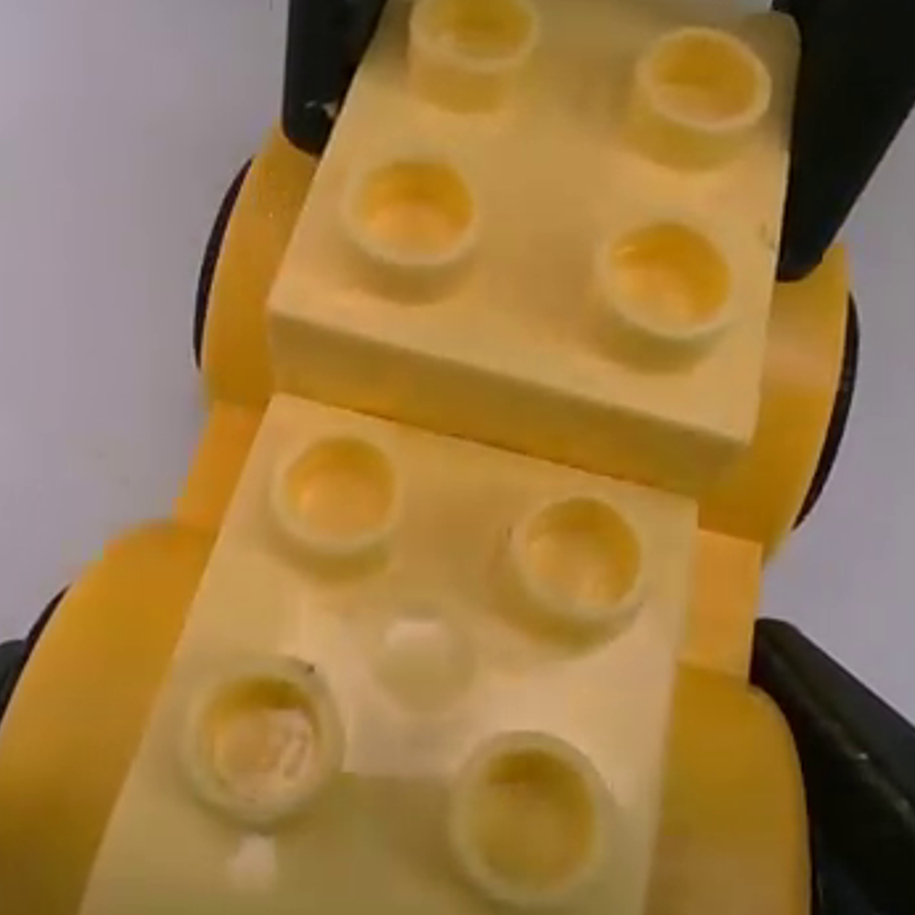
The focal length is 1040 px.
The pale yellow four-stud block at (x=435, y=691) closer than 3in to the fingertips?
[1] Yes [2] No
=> 1
